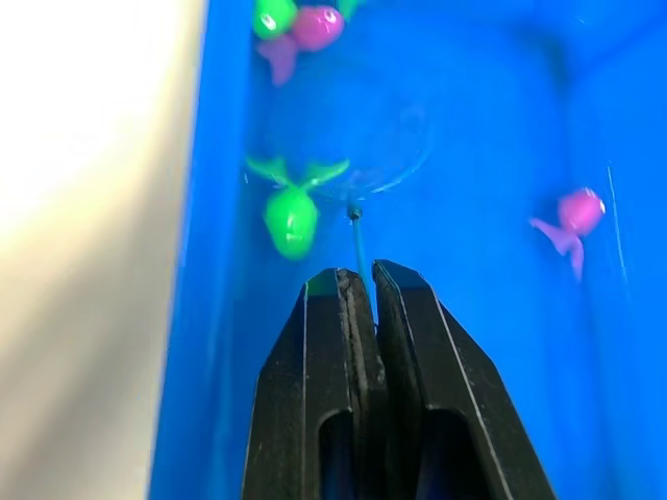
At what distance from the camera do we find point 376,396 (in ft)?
0.201

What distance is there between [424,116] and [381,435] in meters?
0.150

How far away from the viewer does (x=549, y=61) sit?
205 millimetres

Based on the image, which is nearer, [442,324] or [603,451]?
[442,324]

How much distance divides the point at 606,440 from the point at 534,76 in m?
0.169

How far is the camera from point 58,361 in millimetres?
131

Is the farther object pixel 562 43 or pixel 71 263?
pixel 562 43

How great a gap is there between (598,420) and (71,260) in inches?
8.50

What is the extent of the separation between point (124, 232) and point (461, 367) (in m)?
0.131

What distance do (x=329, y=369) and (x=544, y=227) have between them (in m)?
0.157

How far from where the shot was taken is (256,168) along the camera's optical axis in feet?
0.480

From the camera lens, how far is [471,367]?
0.202ft

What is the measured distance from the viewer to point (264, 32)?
0.155m

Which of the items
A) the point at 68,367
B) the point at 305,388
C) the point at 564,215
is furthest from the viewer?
the point at 564,215

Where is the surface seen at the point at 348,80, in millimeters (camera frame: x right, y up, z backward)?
(6, 70, -172)

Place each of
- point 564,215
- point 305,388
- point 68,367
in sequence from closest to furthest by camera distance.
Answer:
point 305,388
point 68,367
point 564,215

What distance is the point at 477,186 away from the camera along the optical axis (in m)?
0.179

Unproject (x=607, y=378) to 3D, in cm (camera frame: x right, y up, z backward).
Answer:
(11.7, -5.6, -17.3)

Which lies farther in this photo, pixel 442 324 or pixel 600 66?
pixel 600 66

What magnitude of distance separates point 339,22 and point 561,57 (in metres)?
0.122

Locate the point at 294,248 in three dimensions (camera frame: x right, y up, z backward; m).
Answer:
(-0.013, 0.000, -0.135)

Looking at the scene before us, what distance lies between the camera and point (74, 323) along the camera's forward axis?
135 mm

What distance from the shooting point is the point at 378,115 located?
6.82 inches
